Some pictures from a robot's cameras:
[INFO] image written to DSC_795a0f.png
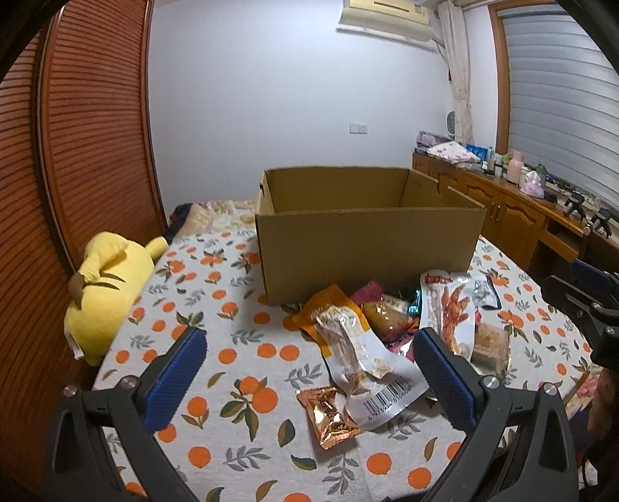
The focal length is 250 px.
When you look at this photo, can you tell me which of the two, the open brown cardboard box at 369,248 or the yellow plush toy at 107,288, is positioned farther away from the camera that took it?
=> yellow plush toy
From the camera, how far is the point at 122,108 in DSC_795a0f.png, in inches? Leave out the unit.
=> 26.9
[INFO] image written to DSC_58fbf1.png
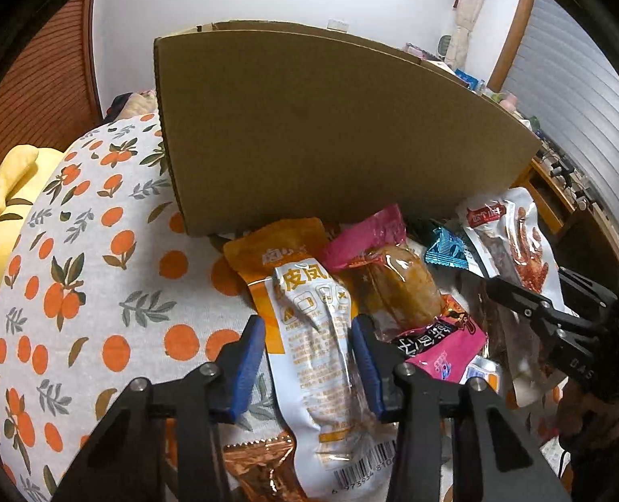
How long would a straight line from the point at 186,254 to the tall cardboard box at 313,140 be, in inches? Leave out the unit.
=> 4.0
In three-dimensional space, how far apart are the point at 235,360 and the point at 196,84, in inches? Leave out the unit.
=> 4.2
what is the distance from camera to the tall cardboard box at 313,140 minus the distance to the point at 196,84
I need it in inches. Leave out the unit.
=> 1.5
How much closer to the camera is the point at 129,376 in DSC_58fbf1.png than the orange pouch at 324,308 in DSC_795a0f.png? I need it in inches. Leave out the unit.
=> 6.8
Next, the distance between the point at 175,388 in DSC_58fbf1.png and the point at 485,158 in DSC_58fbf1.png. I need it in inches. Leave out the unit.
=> 9.2
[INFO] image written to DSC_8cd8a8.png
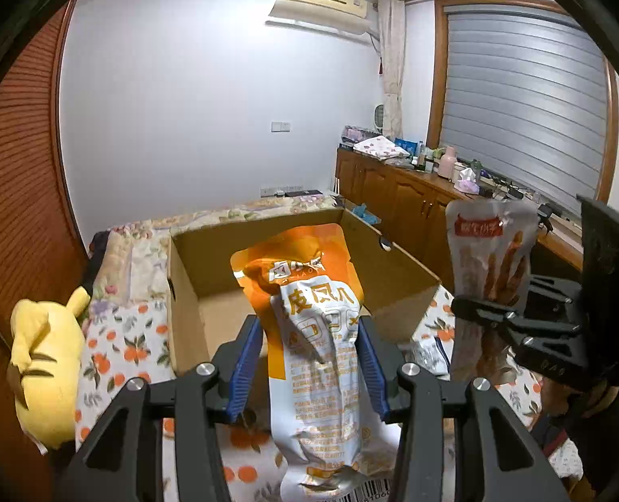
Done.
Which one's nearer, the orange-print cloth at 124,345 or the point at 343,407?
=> point at 343,407
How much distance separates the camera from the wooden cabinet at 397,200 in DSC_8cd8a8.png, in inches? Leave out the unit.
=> 66.8
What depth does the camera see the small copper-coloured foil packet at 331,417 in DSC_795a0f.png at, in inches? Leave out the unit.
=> 6.3
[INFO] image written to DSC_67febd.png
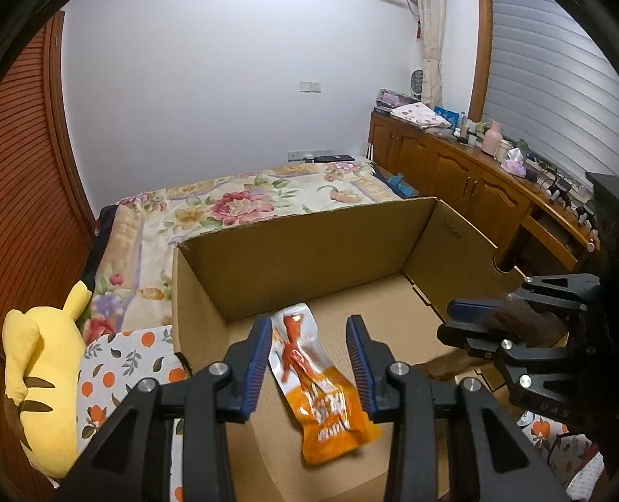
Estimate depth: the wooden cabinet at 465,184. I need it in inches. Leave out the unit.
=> 48.2
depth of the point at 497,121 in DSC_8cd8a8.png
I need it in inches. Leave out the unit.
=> 45.5
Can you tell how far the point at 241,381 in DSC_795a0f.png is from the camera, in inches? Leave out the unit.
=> 8.0
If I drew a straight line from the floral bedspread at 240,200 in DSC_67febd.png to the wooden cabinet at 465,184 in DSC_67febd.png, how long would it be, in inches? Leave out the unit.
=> 49.7
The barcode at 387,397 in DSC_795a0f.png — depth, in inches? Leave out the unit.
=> 6.6
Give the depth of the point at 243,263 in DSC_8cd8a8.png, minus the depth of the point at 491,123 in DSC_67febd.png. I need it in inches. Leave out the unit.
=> -38.9
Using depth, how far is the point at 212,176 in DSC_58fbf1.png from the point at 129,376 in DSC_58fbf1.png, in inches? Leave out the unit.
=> 4.5
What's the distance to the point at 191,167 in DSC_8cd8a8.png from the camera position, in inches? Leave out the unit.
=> 68.8
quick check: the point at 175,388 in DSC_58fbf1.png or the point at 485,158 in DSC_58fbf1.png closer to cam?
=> point at 175,388 in DSC_58fbf1.png
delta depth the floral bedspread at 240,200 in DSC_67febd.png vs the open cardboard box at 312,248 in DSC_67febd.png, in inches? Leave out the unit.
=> 30.4
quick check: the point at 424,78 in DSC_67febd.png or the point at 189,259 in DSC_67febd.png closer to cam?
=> point at 189,259 in DSC_67febd.png
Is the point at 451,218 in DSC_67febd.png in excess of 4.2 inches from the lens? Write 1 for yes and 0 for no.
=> 1
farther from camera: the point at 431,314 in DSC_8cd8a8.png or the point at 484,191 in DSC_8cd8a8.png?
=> point at 484,191 in DSC_8cd8a8.png
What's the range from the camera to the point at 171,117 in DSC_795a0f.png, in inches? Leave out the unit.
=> 64.8
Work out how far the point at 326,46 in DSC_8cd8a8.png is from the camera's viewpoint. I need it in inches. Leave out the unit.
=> 64.1
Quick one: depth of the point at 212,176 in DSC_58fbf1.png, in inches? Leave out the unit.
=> 4.5
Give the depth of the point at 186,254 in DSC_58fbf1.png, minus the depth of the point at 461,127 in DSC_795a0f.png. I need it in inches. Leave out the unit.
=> -58.9
